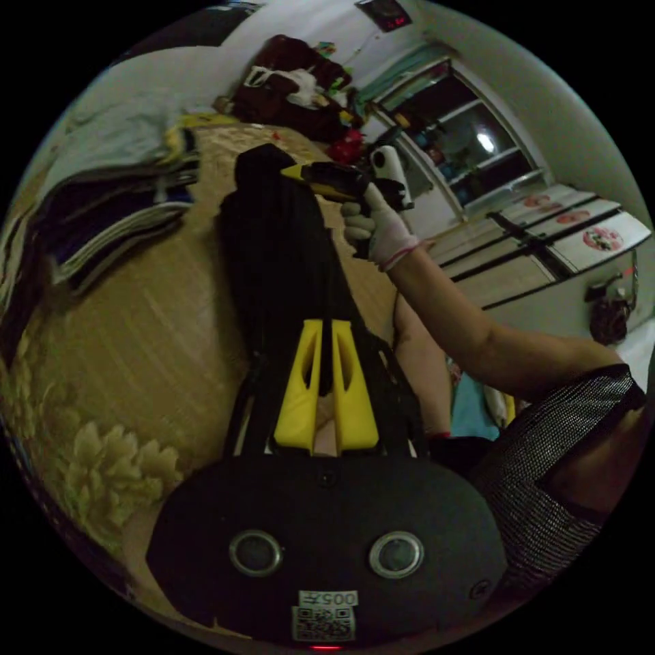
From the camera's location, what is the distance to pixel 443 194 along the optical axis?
2.638 meters

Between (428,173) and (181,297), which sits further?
(428,173)

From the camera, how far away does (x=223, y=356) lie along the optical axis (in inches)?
13.07

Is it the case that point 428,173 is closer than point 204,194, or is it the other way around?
point 204,194

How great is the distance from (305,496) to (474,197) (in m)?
4.337

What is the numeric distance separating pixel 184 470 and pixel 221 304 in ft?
1.071

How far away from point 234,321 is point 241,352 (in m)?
0.064

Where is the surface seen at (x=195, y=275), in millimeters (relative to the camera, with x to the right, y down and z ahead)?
(-276, -121, 331)

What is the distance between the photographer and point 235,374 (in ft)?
1.110

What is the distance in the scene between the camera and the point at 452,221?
284.4 cm

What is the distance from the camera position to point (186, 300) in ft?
1.017

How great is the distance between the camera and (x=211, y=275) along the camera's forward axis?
35.3 centimetres

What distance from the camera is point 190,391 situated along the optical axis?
0.277 metres

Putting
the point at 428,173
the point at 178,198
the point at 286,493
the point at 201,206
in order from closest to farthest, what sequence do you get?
1. the point at 286,493
2. the point at 178,198
3. the point at 201,206
4. the point at 428,173

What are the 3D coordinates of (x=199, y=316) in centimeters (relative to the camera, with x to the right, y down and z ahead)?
(-24.8, -3.4, 32.0)

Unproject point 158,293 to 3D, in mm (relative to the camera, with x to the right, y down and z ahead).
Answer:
(-325, -78, 276)

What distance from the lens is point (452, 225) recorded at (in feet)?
9.498

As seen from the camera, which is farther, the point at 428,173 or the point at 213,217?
the point at 428,173

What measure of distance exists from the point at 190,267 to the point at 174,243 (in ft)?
0.259

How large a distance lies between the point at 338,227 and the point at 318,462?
78.6 centimetres

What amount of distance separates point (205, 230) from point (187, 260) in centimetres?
10.0

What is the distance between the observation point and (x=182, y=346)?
287mm

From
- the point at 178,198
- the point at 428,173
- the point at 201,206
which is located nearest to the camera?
the point at 178,198
